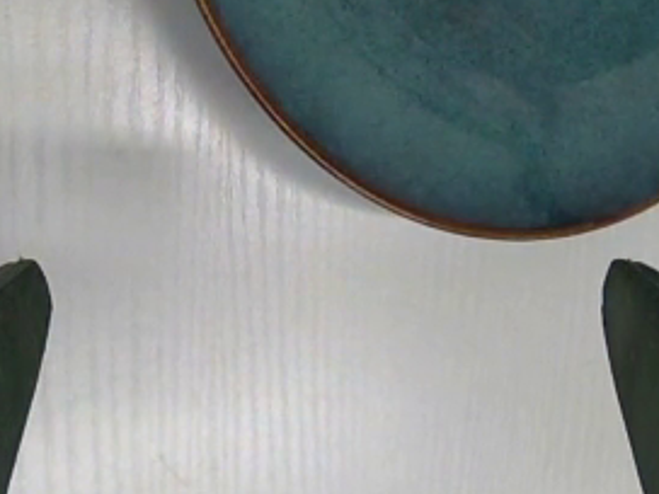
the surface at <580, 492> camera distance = 12.5in
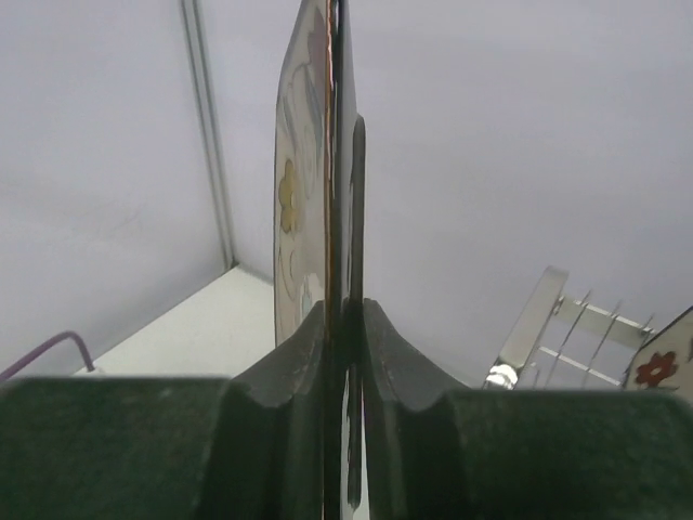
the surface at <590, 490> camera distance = 1.2in
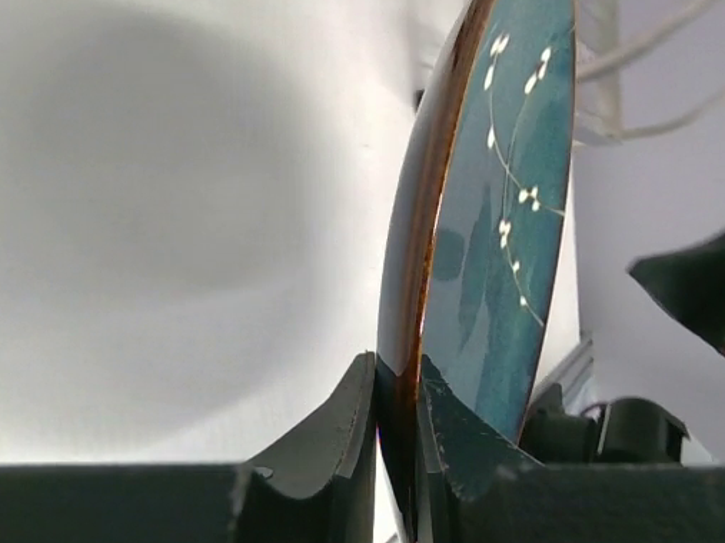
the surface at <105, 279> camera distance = 8.6in
